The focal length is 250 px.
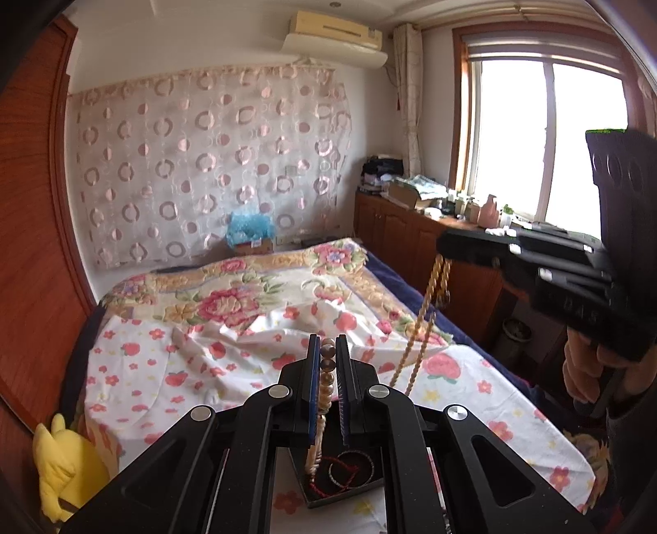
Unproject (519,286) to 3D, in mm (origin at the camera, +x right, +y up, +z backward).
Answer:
(95, -3, -99)

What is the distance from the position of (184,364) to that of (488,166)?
2200 mm

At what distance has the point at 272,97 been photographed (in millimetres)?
1511

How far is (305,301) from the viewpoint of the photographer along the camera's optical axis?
3.495 feet

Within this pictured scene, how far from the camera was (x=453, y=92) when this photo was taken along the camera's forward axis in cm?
139.7

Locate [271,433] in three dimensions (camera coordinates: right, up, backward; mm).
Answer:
(-17, -46, -65)

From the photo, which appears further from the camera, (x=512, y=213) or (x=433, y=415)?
(x=512, y=213)

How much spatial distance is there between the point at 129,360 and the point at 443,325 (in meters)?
1.189

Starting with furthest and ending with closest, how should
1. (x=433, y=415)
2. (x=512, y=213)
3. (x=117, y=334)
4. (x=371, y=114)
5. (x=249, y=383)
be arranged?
(x=371, y=114)
(x=512, y=213)
(x=117, y=334)
(x=249, y=383)
(x=433, y=415)

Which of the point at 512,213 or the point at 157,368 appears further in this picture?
the point at 512,213

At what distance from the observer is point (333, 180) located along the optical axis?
2036mm

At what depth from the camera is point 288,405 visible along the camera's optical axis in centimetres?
7.5

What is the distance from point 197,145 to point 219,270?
3.338 ft

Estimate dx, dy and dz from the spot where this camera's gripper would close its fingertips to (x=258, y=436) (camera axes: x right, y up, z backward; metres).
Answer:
(-0.019, -0.008, 0.073)

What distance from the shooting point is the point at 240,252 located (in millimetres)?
1733

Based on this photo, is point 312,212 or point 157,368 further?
point 312,212

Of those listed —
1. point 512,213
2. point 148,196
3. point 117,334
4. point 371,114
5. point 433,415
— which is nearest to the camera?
point 433,415

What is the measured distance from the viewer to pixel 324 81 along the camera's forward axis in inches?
62.05

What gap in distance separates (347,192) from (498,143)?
138.7cm

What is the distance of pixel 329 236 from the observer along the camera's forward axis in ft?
7.382

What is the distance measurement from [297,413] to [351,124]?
227.6 centimetres

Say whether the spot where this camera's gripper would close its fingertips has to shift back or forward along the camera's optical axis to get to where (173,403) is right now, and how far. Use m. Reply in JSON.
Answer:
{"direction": "forward", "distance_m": 0.375}

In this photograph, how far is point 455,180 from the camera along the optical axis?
168.6 centimetres

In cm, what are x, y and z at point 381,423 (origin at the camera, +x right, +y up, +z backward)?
(1.7, -4.5, -6.9)

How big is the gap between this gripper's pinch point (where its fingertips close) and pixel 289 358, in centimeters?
68.8

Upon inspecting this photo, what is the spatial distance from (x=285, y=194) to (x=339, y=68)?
122.7cm

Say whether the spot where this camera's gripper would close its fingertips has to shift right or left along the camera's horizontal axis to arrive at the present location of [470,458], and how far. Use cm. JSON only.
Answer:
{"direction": "right", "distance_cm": 3.8}
